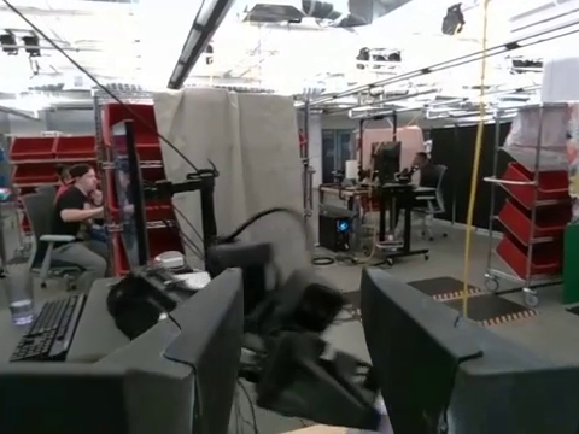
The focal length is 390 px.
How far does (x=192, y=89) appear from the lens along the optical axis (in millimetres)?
2088

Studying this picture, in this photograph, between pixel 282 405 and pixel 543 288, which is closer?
pixel 282 405

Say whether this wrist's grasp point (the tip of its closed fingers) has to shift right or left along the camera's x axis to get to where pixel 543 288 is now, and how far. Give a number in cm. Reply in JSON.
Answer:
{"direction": "right", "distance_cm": 246.2}

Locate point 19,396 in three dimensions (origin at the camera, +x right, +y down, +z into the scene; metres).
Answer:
(-0.024, 0.016, 0.032)

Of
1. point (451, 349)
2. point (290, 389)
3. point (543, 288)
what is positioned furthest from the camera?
point (543, 288)

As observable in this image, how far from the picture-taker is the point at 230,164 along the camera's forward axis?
221.6 cm

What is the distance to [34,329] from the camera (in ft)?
3.602

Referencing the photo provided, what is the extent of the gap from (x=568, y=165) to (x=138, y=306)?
13.212ft

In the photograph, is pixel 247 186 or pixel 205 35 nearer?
pixel 247 186

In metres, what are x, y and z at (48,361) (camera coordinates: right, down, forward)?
(-0.617, 0.370, 0.939)

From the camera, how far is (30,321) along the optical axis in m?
1.189

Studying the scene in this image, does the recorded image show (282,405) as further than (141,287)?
No

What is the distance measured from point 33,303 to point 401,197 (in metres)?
4.462

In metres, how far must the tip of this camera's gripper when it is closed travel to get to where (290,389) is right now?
0.217

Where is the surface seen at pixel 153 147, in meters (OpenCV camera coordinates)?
(-0.756, -0.385, 2.102)

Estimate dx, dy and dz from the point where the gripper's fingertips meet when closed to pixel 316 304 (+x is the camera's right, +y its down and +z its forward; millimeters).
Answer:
(21, 59, 238)

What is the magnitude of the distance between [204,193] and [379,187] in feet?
12.720

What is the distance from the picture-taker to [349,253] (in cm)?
509.2

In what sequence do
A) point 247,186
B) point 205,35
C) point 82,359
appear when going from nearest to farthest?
point 82,359, point 247,186, point 205,35

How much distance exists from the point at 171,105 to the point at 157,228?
0.675 m

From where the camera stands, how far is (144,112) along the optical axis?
2.184m

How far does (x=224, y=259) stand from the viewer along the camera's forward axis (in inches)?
15.28

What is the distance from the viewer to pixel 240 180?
88.62 inches

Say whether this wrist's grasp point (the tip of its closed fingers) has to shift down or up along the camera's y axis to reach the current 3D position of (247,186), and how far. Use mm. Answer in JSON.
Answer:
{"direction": "up", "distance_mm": 201}

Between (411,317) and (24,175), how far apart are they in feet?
18.802

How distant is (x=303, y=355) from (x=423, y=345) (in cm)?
25.0

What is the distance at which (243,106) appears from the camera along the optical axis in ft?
7.276
